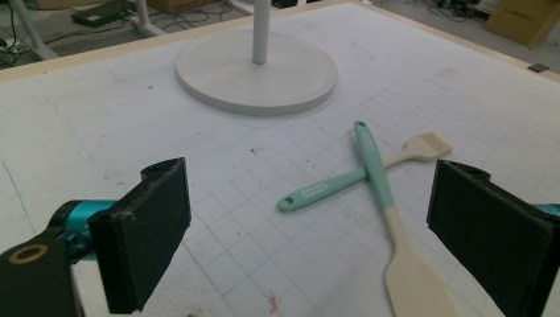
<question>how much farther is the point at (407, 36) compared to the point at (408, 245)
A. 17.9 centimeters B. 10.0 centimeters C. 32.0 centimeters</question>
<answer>C. 32.0 centimeters</answer>
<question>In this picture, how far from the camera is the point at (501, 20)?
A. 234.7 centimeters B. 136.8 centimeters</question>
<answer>A. 234.7 centimeters</answer>
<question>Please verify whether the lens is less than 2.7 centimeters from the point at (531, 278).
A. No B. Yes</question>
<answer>A. No</answer>
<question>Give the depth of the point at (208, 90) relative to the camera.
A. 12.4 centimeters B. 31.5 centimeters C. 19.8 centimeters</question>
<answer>B. 31.5 centimeters</answer>
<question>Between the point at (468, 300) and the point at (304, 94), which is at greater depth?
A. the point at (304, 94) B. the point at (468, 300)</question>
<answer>A. the point at (304, 94)</answer>
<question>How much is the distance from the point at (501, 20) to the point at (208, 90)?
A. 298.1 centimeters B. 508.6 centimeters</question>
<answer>A. 298.1 centimeters</answer>
